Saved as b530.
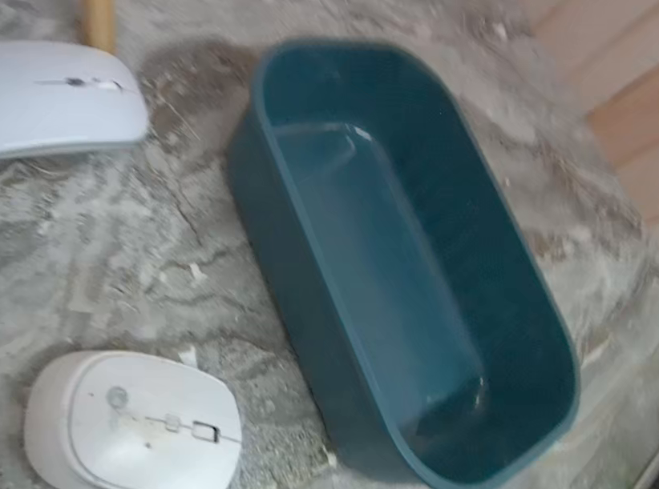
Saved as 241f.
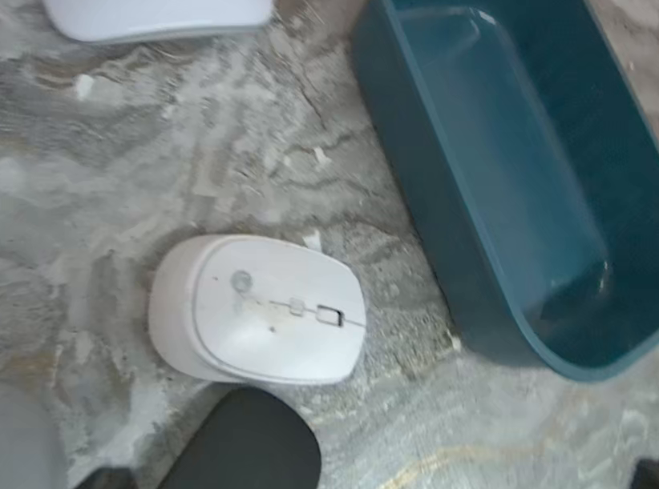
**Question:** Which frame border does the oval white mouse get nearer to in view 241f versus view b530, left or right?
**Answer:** right

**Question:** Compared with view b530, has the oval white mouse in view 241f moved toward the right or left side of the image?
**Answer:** right

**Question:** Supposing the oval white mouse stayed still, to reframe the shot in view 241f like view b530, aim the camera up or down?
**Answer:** up

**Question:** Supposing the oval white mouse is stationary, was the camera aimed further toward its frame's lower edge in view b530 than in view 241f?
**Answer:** no

